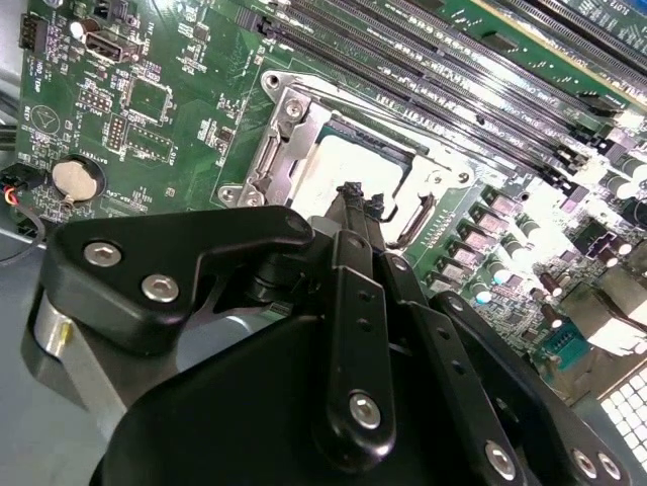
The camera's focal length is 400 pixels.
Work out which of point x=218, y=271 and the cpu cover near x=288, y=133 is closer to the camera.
point x=218, y=271

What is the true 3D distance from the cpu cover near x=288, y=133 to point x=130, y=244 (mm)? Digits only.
109

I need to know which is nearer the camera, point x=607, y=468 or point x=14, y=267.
point x=607, y=468

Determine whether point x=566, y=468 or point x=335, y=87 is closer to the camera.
point x=566, y=468

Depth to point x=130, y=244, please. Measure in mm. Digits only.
76

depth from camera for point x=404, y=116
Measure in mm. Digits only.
168

